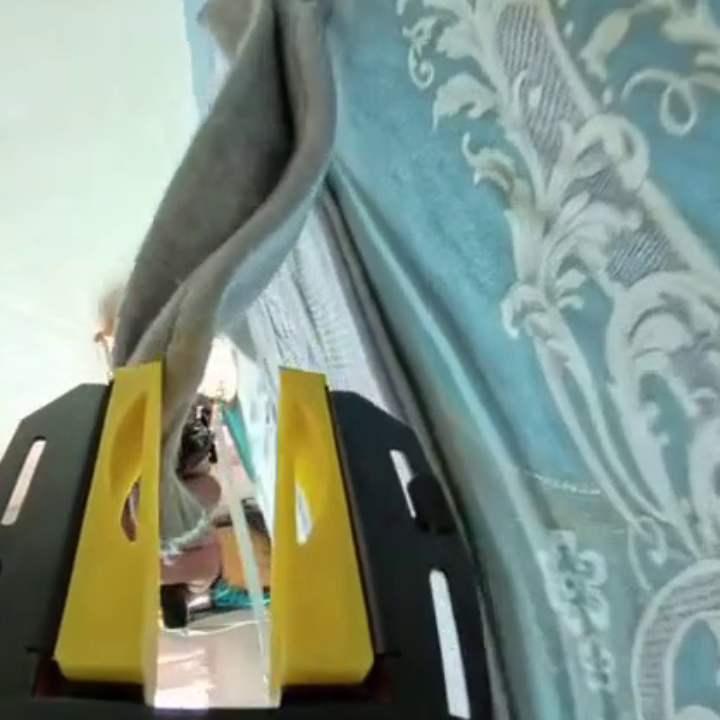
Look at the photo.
Q: What's the depth to the spot at (x=193, y=85) in mm? Digits only.
A: 629
Q: What's the depth to the spot at (x=381, y=562) in mm? Digits only.
A: 76
Q: What's the depth to the spot at (x=350, y=69) in mm? Digits only.
A: 211
Q: What's the depth to the spot at (x=534, y=419) in mm? Digits only.
A: 156
